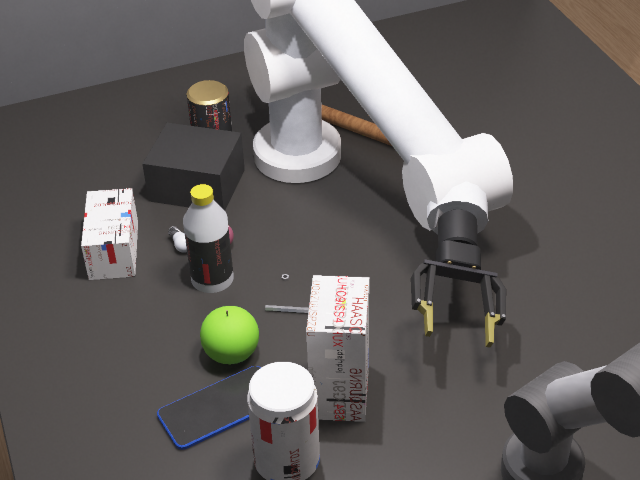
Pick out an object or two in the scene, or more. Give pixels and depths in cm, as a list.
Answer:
- box [110, 234]: 162.8 cm

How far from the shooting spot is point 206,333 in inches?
58.80

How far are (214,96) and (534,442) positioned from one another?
0.788 m

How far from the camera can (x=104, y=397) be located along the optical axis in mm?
1493

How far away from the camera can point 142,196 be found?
5.898ft

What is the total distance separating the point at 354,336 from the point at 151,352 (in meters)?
0.342

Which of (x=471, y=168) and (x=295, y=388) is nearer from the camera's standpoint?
(x=295, y=388)

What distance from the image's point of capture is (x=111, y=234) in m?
1.628

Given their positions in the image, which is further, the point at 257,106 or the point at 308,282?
the point at 257,106

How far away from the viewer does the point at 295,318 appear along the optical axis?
1.591 m

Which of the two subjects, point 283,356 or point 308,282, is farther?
point 308,282

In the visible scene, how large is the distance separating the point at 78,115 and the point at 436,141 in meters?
0.708

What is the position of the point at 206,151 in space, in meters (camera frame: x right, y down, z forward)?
(-0.175, -0.137, 1.754)

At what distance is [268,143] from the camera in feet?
6.018

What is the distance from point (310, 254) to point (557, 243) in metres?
0.368

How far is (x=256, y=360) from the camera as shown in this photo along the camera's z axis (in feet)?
5.033

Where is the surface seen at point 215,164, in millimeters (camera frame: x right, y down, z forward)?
(-159, -115, 1729)

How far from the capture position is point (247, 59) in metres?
1.752
